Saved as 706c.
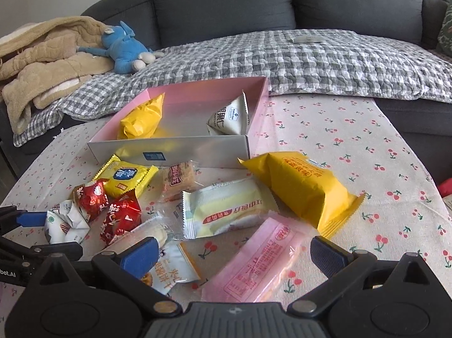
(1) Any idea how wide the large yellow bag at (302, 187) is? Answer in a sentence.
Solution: The large yellow bag at (302, 187) is approximately 4.3 cm in width.
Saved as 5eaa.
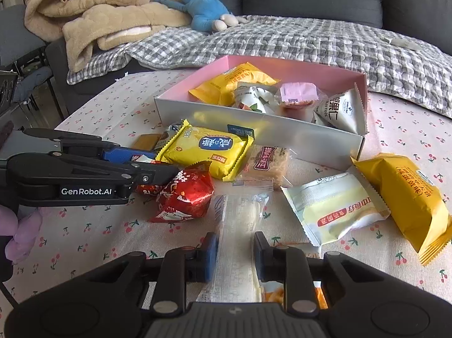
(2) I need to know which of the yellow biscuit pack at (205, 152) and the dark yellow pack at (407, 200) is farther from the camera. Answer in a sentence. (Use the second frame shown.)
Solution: For the yellow biscuit pack at (205, 152) versus the dark yellow pack at (407, 200), the deeper object is the yellow biscuit pack.
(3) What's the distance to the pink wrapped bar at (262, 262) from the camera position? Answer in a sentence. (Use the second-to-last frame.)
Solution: From the lens, the pink wrapped bar at (262, 262) is about 15.3 cm away.
